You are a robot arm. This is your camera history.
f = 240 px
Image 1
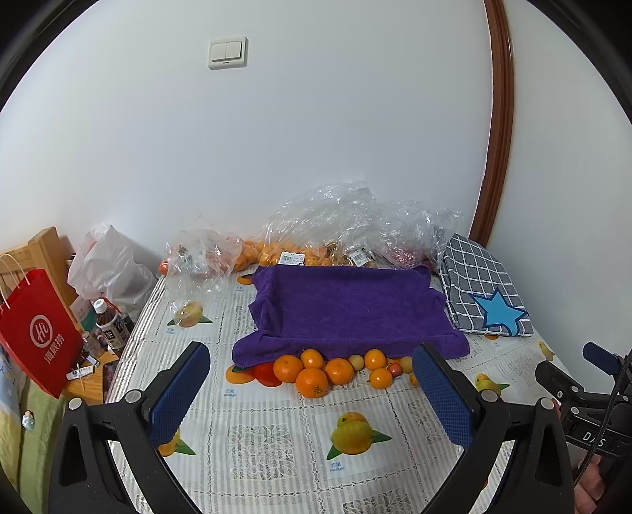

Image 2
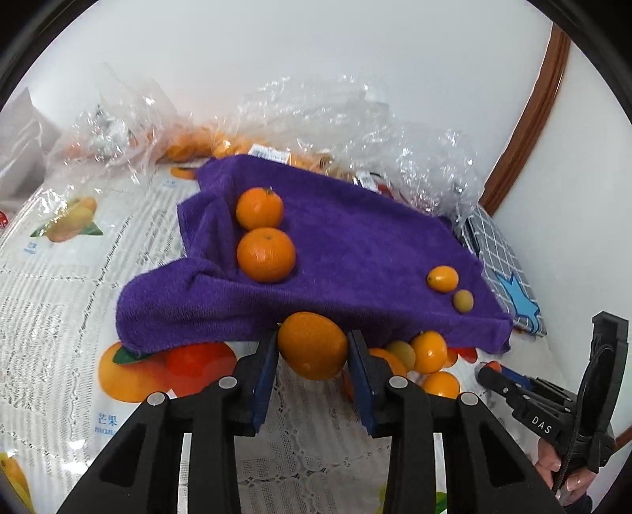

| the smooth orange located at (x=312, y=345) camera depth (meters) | 0.10 |
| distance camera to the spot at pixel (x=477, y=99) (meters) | 0.37 |
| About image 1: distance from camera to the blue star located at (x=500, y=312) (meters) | 0.43 |
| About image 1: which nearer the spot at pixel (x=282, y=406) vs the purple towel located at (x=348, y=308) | spot at pixel (x=282, y=406) |
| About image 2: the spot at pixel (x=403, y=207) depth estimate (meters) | 0.33 |
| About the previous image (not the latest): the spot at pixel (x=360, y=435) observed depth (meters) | 0.25 |
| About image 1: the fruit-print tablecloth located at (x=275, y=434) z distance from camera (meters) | 0.25 |
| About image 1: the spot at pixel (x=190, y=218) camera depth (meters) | 0.58 |
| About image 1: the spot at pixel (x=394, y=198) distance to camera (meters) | 0.63 |
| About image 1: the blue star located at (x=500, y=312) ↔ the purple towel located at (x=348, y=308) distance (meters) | 0.36 |
